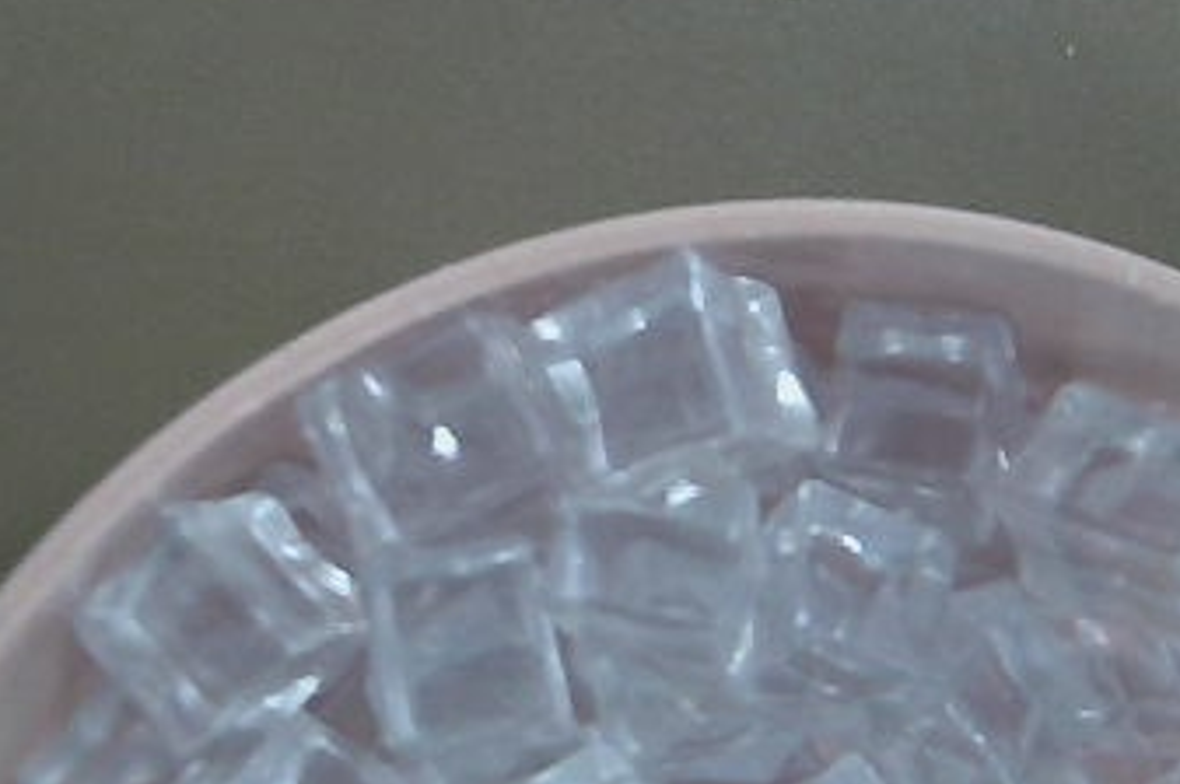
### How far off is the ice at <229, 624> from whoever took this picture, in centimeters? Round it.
It's 18 centimeters away.

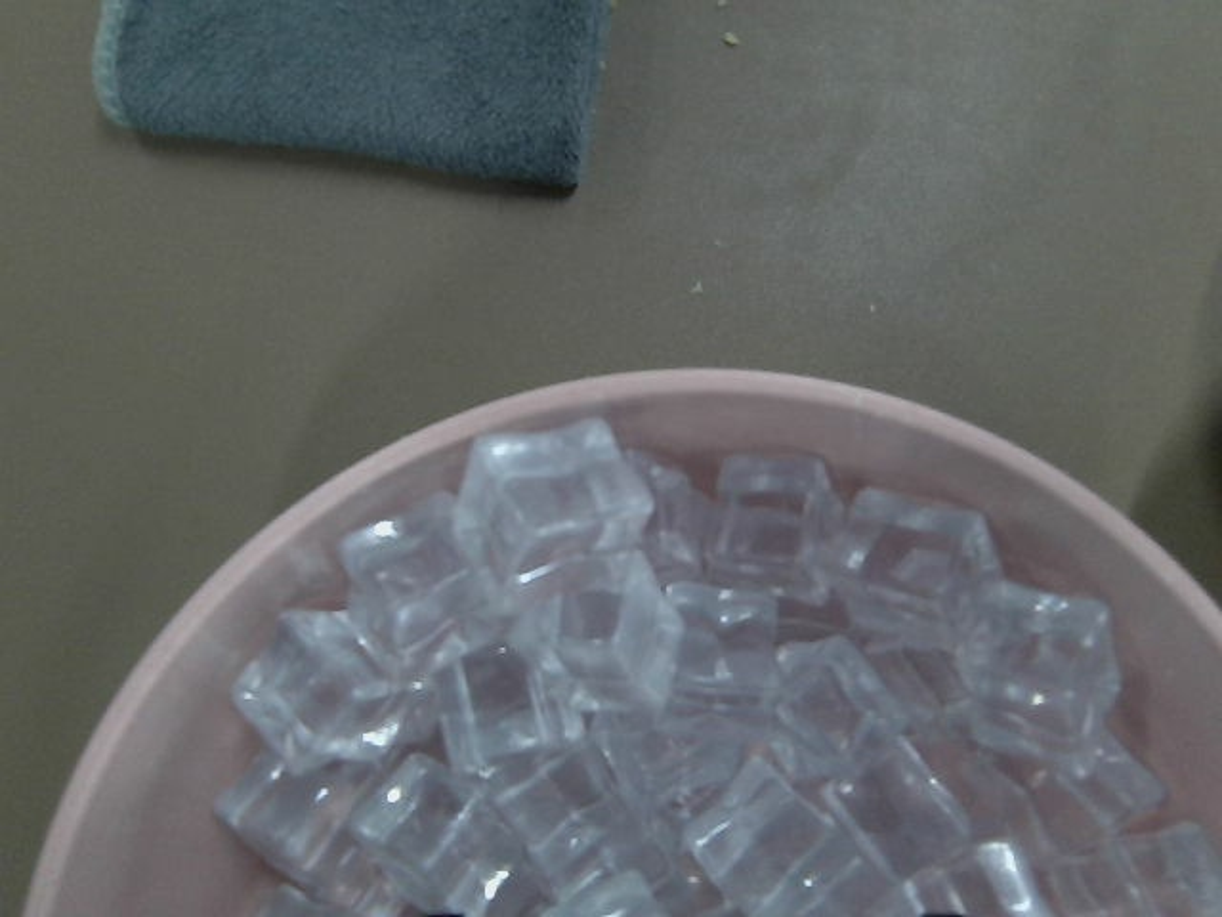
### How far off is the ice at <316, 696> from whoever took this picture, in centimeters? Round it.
It's 16 centimeters away.

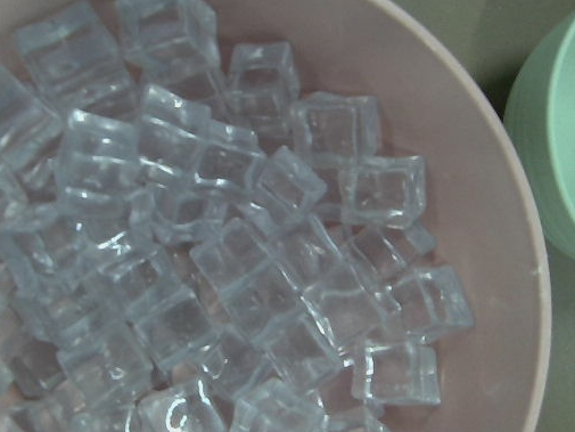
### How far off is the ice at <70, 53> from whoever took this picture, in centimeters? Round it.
It's 15 centimeters away.

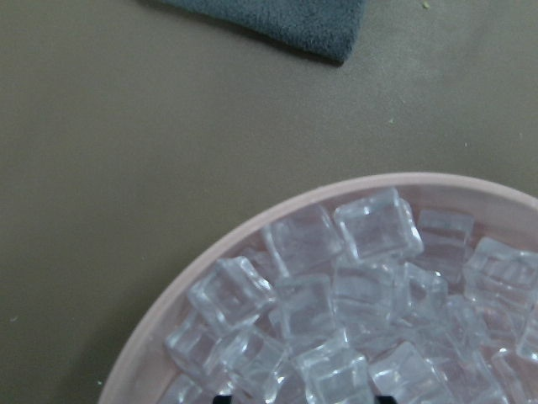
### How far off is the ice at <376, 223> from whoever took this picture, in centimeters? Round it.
It's 17 centimeters away.

